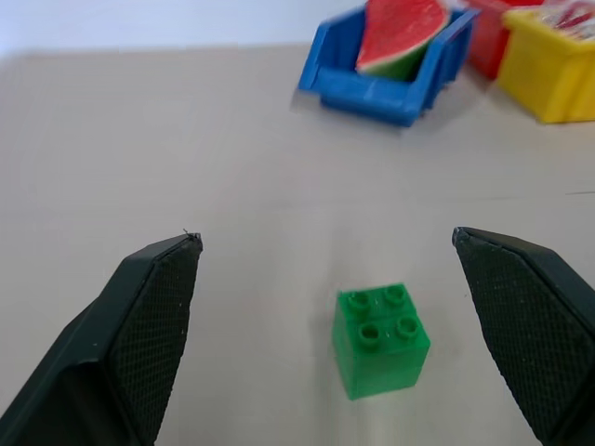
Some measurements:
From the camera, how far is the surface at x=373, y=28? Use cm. Looks like 36.7 centimeters.
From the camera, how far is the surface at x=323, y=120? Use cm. Looks like 35.8 centimeters.
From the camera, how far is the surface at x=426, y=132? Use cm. Looks like 34.0 centimeters.
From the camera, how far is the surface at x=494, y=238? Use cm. Looks like 8.6 centimeters.
